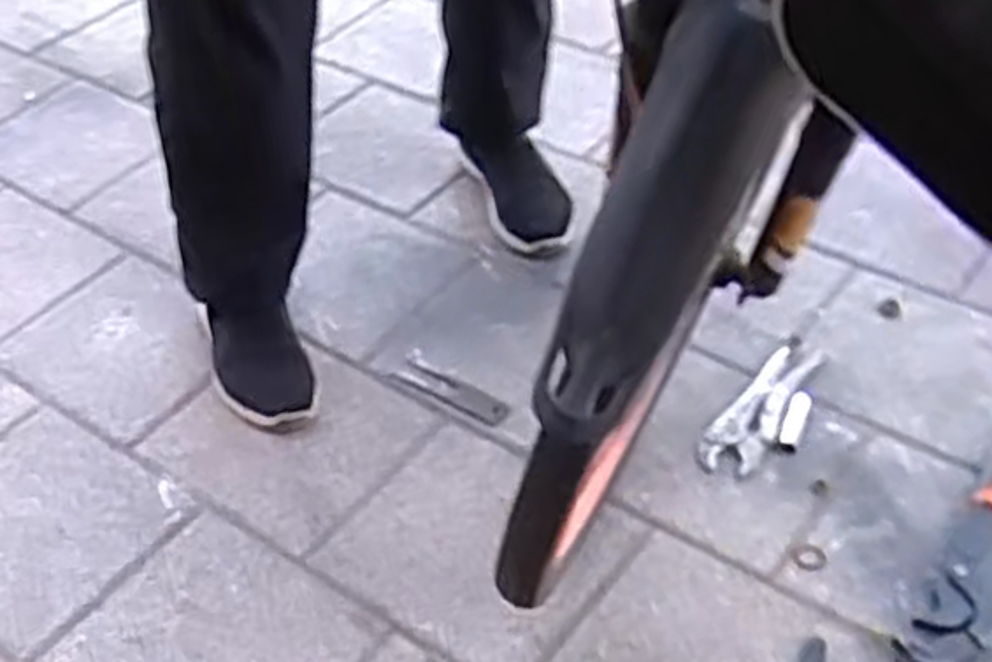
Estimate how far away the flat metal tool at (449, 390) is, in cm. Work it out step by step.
Opposite edges: (400, 365), (503, 421)
Physical span parallel to the image plane ~ 13.1 cm
Apparent span = sqrt((503 - 400)**2 + (421 - 365)**2) = 117 px
Focal length ~ 1170 px
Depth = focal length * physical span / apparent span = 1170 * 13.1 / 117 = 131.0 cm
